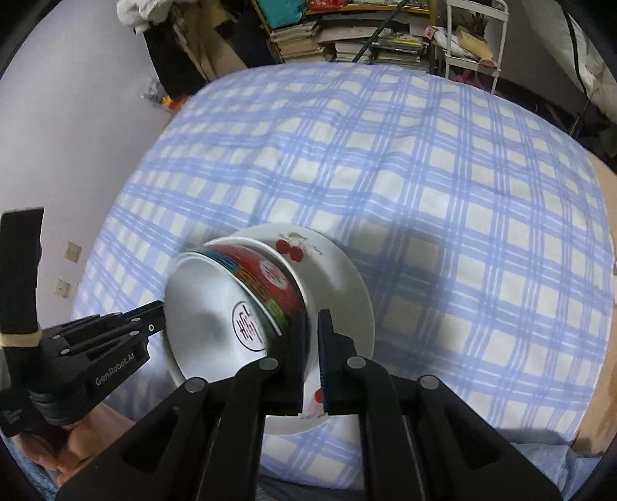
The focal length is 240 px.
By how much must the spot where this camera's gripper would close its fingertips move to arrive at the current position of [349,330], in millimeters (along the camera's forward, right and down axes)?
(33, 29, 16)

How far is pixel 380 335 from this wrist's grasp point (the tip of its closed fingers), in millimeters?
83

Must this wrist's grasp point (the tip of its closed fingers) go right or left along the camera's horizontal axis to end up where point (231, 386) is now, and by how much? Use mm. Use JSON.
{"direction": "left", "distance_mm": 25}

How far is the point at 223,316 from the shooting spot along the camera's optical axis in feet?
0.589

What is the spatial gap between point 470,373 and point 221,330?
21.1 cm

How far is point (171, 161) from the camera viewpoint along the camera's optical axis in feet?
1.096

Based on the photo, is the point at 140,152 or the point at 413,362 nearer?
the point at 413,362

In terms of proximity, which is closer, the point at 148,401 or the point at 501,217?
the point at 501,217

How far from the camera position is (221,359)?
173 millimetres

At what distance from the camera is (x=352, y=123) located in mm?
258

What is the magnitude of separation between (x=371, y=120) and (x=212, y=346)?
29.9cm

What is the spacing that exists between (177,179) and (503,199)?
1.391 ft

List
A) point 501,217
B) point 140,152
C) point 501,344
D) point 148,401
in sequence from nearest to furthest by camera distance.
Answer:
point 501,344, point 501,217, point 148,401, point 140,152

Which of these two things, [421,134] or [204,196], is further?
[204,196]

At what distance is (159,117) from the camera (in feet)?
3.019

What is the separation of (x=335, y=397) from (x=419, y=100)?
34.6 cm

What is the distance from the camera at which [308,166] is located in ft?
0.819

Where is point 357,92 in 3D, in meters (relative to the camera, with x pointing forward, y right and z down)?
(0.277, 0.071, -0.233)

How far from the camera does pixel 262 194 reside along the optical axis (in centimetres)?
25.4

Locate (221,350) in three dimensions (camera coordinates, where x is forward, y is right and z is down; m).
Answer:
(0.175, -0.070, 0.078)

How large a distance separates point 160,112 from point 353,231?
51.15 inches

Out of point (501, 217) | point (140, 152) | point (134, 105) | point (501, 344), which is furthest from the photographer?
point (140, 152)

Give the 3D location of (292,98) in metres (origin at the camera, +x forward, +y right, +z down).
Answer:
(0.303, -0.023, -0.237)

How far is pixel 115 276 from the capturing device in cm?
29.6

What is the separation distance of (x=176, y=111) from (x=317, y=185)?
1.141 meters

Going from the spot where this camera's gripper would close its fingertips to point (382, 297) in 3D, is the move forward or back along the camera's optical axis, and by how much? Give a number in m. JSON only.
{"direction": "forward", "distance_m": 0.061}

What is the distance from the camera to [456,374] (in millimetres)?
150
